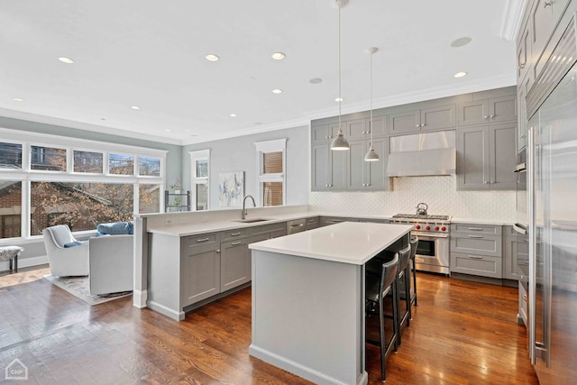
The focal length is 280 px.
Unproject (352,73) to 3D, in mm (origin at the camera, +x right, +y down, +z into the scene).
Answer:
(863, -1615, 3803)

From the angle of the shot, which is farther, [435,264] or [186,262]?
[435,264]

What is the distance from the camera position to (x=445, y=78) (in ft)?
13.1

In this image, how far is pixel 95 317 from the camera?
297 centimetres

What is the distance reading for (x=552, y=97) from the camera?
4.86 feet

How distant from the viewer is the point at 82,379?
6.56 feet

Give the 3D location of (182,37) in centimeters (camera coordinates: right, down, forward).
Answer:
(-109, -160, 288)

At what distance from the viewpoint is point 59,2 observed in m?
2.33

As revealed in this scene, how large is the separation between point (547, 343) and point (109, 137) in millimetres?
7994

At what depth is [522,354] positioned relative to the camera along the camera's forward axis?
2.27 meters

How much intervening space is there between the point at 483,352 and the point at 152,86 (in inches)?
198

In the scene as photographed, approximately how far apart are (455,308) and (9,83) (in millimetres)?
6559

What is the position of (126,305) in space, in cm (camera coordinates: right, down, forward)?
(-191, 133, 331)

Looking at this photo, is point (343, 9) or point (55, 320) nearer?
point (343, 9)

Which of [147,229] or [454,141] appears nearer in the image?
[147,229]

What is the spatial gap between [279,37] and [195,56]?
1083 millimetres

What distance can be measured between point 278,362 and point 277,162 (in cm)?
499

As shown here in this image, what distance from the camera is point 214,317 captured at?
299 centimetres

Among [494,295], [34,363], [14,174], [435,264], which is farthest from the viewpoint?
[14,174]

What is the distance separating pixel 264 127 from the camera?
6.77m

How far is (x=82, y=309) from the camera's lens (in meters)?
3.18

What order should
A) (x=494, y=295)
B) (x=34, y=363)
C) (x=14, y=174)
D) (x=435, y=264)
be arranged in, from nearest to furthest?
(x=34, y=363) < (x=494, y=295) < (x=435, y=264) < (x=14, y=174)

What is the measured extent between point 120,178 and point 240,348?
19.7ft
